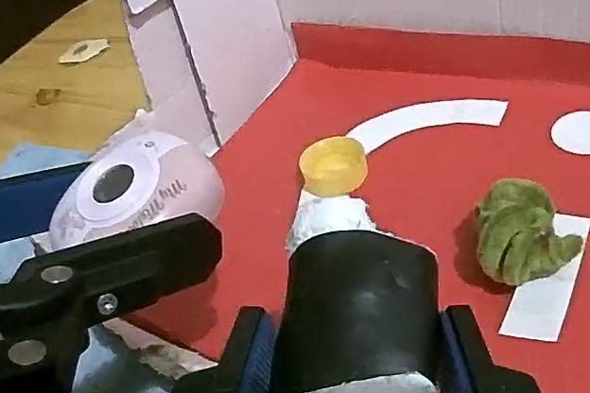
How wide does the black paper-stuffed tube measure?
Roughly 0.031 meters.
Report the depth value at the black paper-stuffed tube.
Roughly 0.106 meters.
